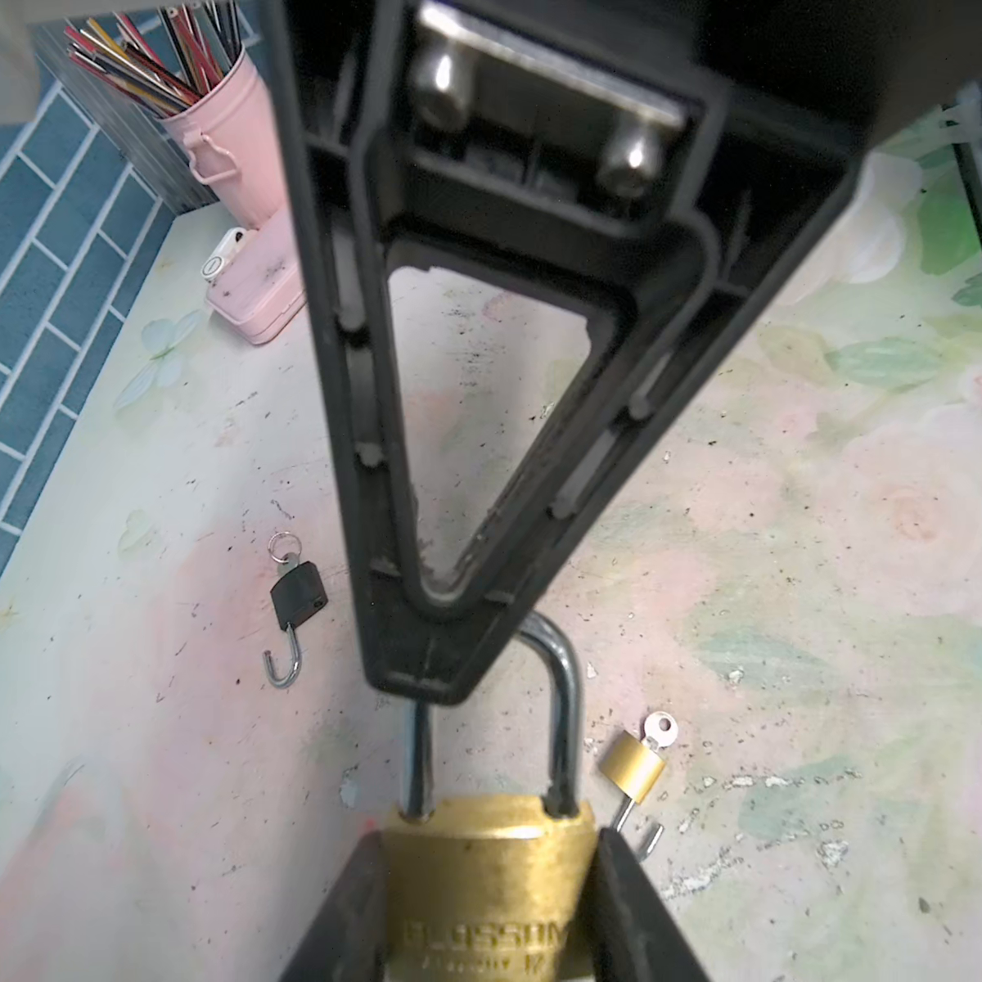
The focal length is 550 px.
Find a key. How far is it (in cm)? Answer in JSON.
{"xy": [298, 595], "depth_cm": 33.3}
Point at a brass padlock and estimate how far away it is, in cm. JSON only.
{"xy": [488, 857], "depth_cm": 8.7}
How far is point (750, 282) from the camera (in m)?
0.062
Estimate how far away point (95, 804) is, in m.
0.344
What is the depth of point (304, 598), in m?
0.330
